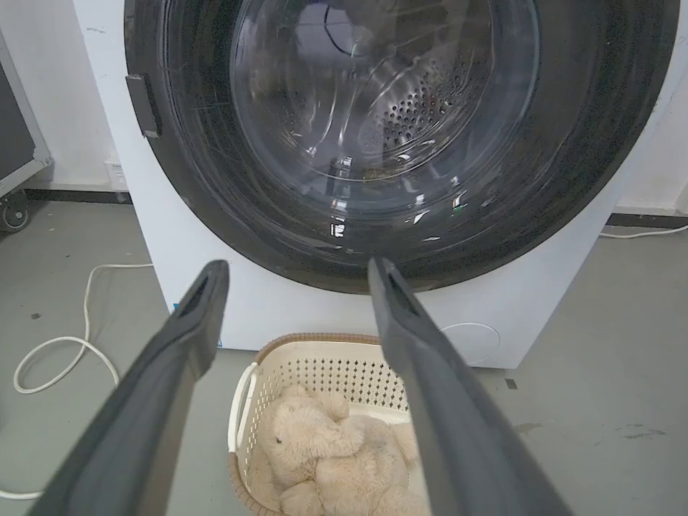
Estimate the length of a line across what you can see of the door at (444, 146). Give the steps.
Real span ≈ 47.9 cm
Edges: (153, 146), (632, 146)
Span in pixels = 632 - 153 = 479 px
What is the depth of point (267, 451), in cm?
44.5
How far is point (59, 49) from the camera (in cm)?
89.2
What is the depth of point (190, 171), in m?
0.396
